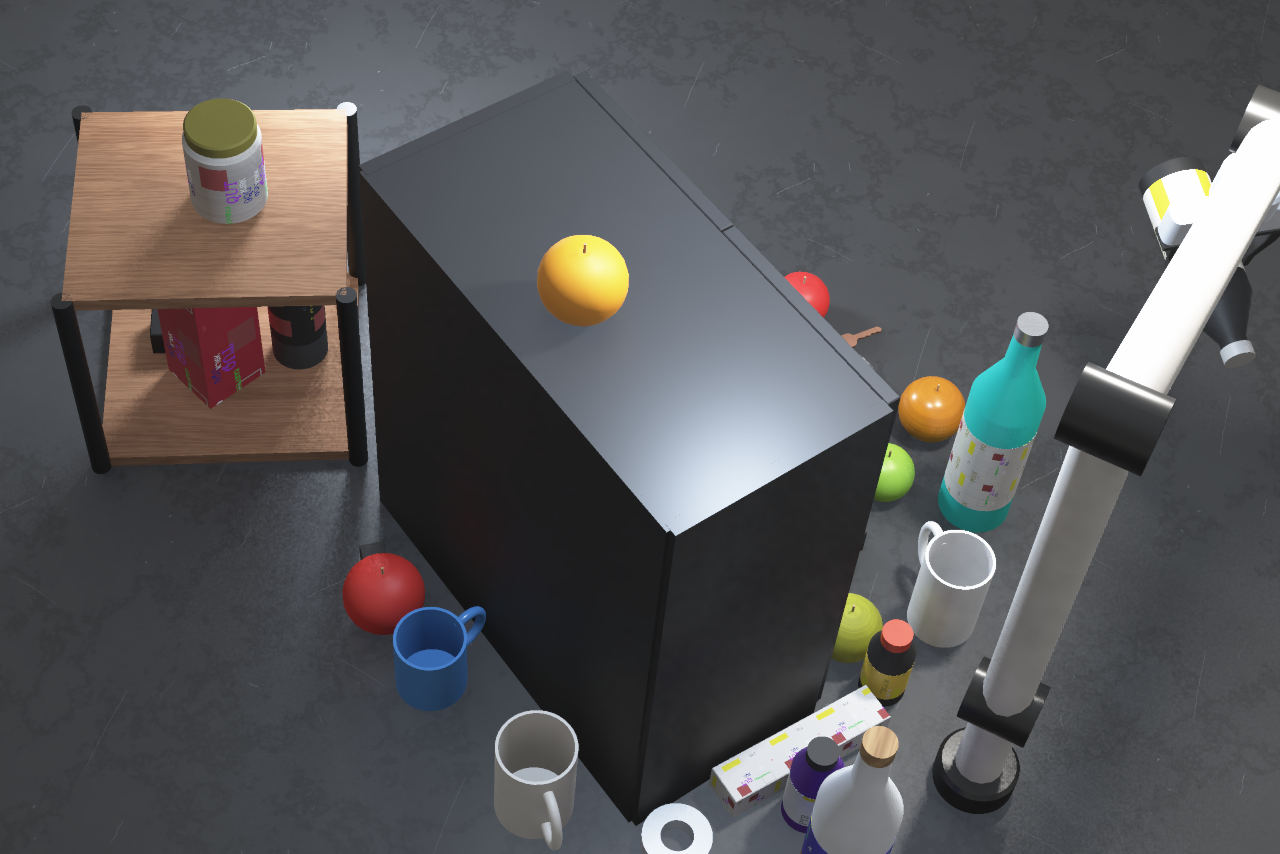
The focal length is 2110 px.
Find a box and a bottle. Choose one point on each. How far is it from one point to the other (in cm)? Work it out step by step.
Box: at (779, 750), depth ≈ 202.2 cm
Bottle: at (996, 433), depth ≈ 209.3 cm
Gap in the image plane ≈ 37.5 cm
Depth gap = 209.3 - 202.2 = 7.1 cm
Distance = sqrt(gap in the image plane^2 + depth gap^2) = sqrt(37.5^2 + 7.1^2) = 38.2 cm
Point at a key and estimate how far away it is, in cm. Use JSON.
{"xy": [860, 336], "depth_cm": 237.8}
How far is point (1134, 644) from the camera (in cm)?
215.9
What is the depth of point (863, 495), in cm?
177.6
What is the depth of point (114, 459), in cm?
220.3
